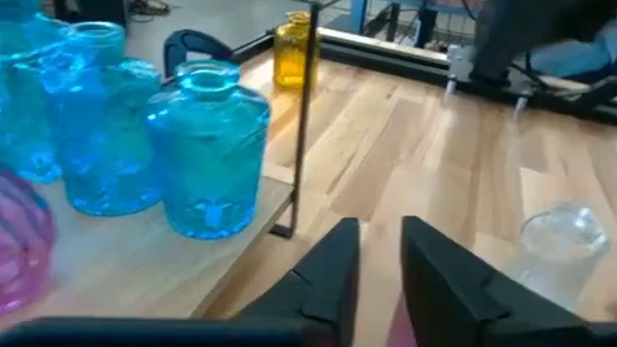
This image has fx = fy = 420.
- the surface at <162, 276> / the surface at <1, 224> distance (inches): 3.0
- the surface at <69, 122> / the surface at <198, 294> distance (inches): 4.6
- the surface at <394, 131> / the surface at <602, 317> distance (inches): 11.4
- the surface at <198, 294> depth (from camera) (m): 0.231
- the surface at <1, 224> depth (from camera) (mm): 196
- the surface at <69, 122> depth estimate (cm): 23.5
